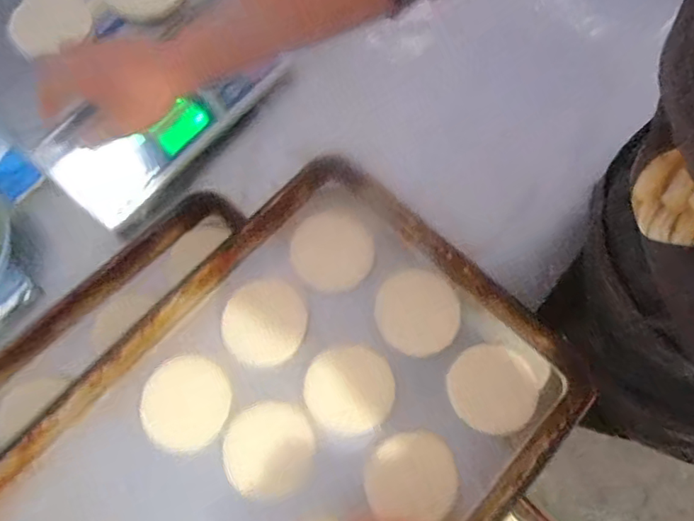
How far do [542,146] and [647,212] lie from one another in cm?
50.1

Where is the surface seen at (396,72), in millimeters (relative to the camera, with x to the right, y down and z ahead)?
(72, -271, 791)

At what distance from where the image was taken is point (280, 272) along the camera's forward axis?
0.611 m

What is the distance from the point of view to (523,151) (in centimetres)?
83.5

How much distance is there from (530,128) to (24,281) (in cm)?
72.4

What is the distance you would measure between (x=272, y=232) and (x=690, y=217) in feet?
1.352

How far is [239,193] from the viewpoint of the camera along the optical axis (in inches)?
29.64

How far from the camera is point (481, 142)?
0.834m

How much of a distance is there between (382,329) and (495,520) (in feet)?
0.726

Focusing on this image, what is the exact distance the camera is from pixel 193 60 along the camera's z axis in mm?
530

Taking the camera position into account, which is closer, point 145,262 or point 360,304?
point 360,304

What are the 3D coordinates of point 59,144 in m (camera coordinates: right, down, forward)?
(-0.320, -0.129, 0.621)

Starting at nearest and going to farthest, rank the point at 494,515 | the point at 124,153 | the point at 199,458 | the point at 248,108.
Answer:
1. the point at 494,515
2. the point at 199,458
3. the point at 124,153
4. the point at 248,108

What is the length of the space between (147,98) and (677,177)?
18.18 inches

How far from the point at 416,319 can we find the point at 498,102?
40.4cm

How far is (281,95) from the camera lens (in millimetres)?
742

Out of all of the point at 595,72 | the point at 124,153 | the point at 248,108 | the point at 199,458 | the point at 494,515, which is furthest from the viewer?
the point at 595,72

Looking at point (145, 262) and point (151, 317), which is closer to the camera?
point (151, 317)

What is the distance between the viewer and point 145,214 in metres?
0.697

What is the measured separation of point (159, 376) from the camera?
1.898 feet

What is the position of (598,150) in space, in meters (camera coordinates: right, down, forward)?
(0.381, -0.167, 0.817)

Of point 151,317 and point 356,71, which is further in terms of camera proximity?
point 356,71

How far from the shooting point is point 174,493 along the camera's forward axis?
0.541 m
